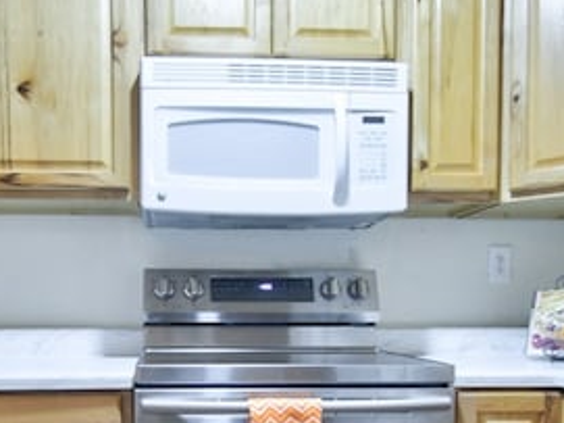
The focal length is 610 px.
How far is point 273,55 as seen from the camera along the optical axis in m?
1.74

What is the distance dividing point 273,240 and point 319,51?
58 centimetres

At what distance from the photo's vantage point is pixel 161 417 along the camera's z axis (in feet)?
4.14

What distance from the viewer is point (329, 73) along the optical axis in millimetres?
1702

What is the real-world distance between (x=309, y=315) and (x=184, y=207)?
55cm

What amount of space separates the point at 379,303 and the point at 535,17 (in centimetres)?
90

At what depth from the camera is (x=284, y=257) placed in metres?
1.97

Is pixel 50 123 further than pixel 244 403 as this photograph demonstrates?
Yes

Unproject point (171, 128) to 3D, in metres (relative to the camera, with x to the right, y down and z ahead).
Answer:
(-0.29, -0.21, 1.59)

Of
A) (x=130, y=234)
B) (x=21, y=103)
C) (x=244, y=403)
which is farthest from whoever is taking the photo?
(x=130, y=234)

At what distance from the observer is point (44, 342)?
1.75 metres

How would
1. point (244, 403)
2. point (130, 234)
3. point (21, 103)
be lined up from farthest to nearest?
point (130, 234)
point (21, 103)
point (244, 403)

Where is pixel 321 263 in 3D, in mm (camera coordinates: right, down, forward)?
(122, 176, 1987)

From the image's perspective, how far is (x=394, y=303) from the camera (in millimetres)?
2018

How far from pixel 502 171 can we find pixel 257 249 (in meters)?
0.74

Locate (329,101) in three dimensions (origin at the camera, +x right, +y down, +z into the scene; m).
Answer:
(0.12, -0.28, 1.66)

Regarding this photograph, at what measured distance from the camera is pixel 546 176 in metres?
1.75

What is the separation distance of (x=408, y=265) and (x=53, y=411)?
124cm

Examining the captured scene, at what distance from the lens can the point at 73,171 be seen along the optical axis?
161cm

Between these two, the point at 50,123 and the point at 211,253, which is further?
the point at 211,253

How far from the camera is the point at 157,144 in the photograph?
1572 millimetres

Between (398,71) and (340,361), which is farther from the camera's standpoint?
(398,71)

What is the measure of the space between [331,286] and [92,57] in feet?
3.14
